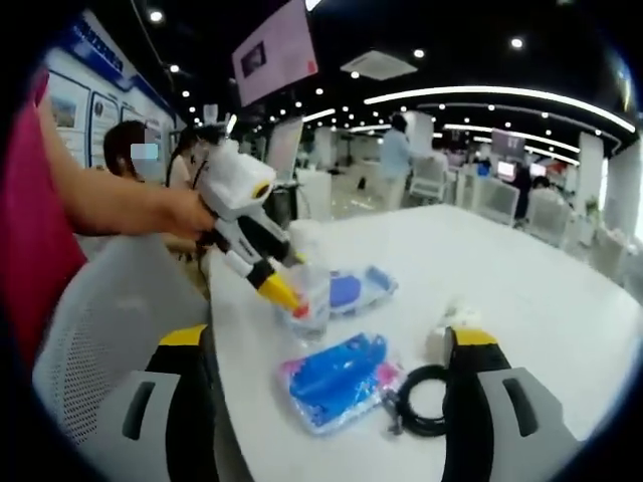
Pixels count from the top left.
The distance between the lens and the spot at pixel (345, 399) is 18.2 centimeters.
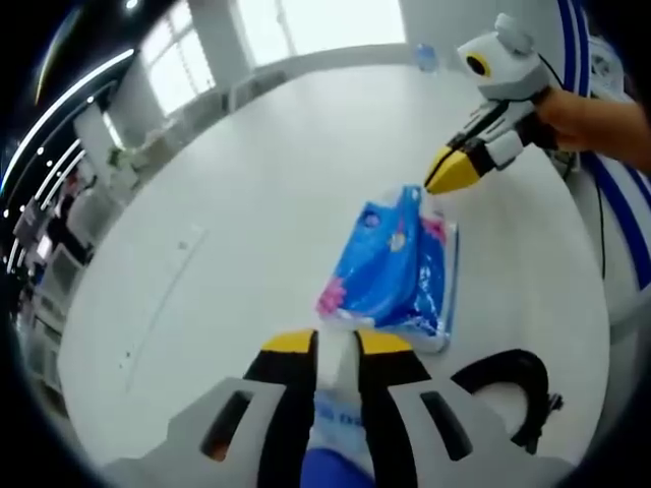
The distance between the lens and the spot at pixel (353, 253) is 19.2 centimeters.
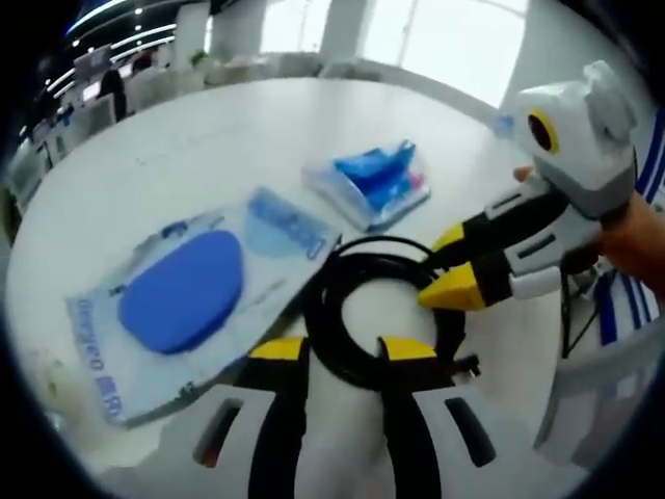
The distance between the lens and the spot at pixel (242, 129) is 31.3 centimeters.
